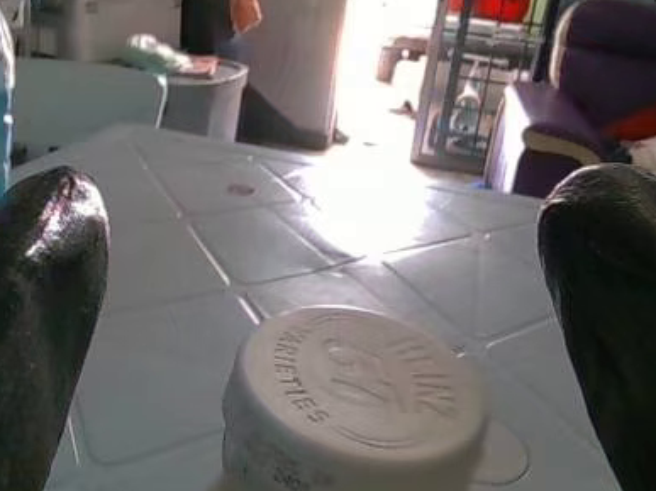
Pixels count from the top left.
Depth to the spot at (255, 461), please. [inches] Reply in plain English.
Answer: From where the picture was taken, the spot at (255, 461) is about 3 inches away.
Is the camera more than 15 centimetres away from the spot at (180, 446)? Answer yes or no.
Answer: Yes
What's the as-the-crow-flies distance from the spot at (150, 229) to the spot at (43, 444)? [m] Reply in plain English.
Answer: The vector from the spot at (150, 229) to the spot at (43, 444) has a length of 0.41 metres.
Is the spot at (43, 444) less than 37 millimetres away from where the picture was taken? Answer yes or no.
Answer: No
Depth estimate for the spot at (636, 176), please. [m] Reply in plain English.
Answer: The z-distance from the camera to the spot at (636, 176) is 0.09 metres.
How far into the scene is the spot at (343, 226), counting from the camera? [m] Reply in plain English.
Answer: Seen from the camera, the spot at (343, 226) lies at a depth of 0.52 metres.
